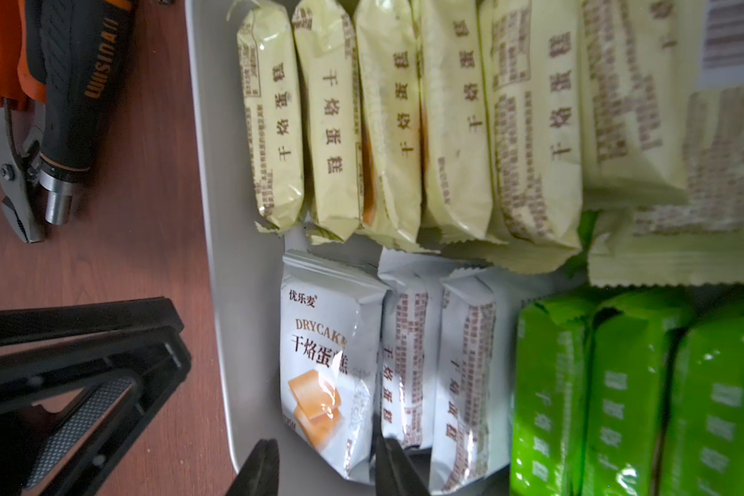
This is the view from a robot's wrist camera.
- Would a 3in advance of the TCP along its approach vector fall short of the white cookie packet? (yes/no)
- no
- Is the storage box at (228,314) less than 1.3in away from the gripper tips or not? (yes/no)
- no
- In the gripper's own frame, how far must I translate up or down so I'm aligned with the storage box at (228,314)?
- up by 0.9in
